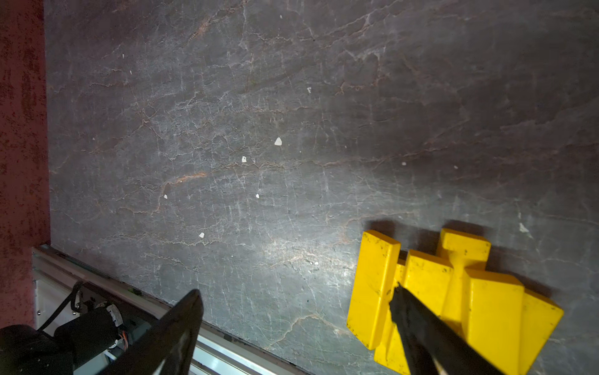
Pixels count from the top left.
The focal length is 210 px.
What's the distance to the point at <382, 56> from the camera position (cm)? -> 19.1 centimeters.
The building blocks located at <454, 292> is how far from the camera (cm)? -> 16.7 centimeters.
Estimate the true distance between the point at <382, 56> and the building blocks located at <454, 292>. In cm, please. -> 19.6 centimeters.
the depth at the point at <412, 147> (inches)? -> 7.3 inches.
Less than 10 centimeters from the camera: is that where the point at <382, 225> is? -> No.
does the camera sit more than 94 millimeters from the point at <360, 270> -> Yes.
